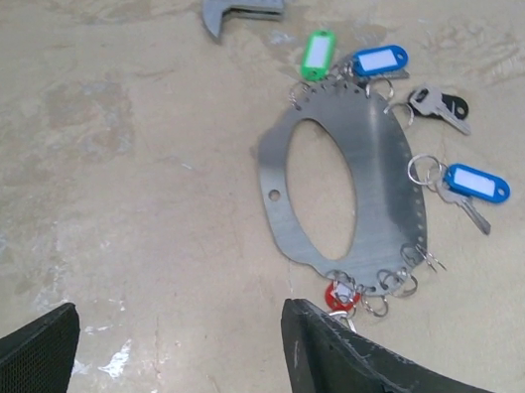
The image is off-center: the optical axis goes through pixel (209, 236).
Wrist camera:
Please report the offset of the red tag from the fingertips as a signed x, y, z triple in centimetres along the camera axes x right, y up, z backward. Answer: [10.2, -2.7, -16.1]
